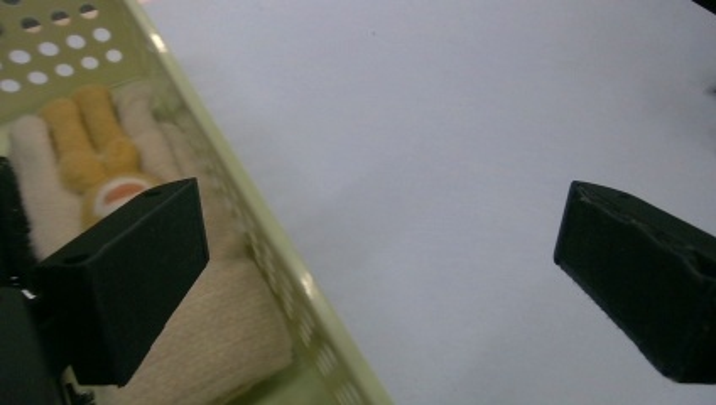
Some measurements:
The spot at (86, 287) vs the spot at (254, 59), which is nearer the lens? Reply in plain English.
When the spot at (86, 287) and the spot at (254, 59) are compared by distance to the camera, the closer is the spot at (86, 287).

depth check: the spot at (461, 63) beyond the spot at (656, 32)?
no

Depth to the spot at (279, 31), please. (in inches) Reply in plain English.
From the lens, the spot at (279, 31) is about 12.0 inches away.

